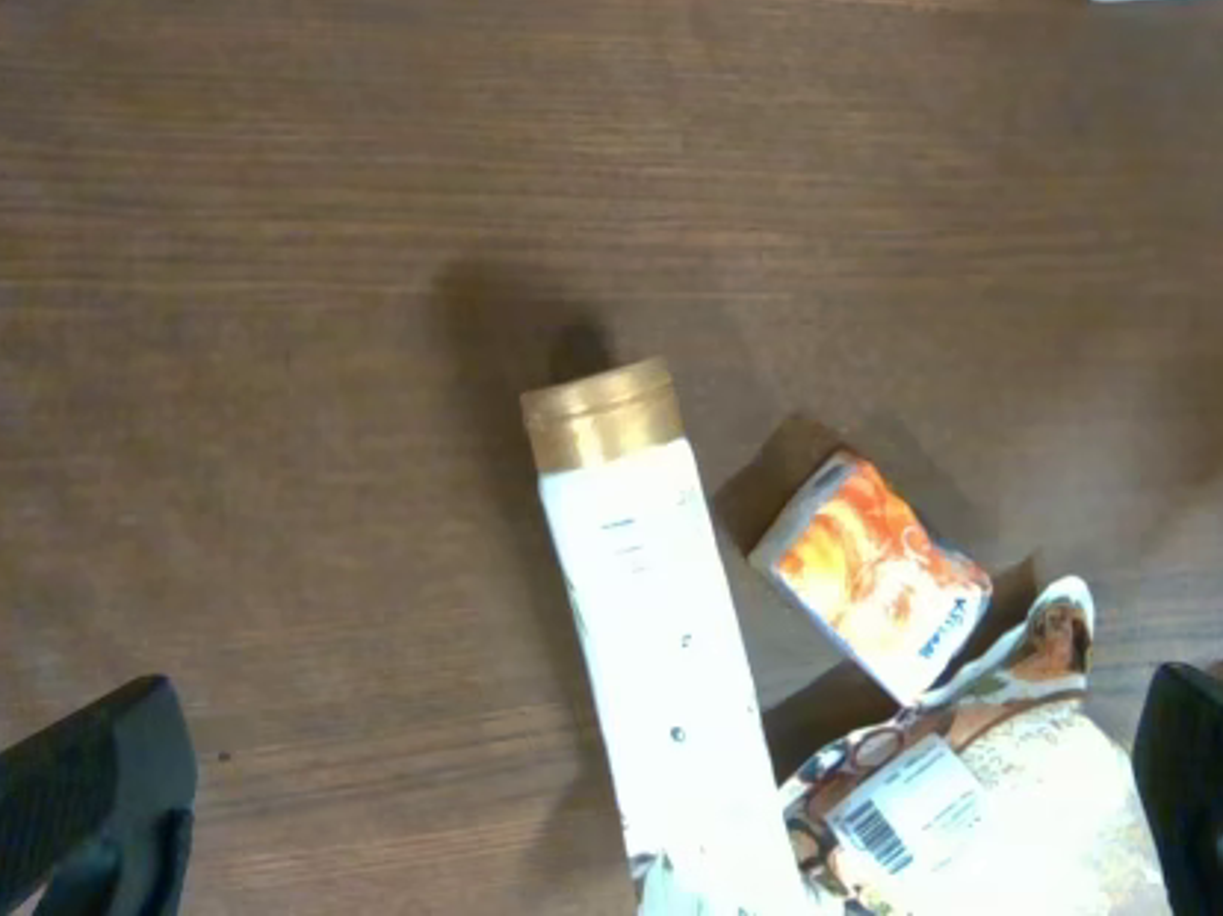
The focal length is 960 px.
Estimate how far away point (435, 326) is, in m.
0.32
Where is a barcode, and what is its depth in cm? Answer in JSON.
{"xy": [867, 825], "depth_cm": 32.1}
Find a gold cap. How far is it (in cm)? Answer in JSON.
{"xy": [604, 415], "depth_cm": 28.2}
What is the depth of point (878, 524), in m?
0.33
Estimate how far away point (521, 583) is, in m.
0.33
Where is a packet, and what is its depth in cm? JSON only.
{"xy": [887, 589], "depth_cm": 32.5}
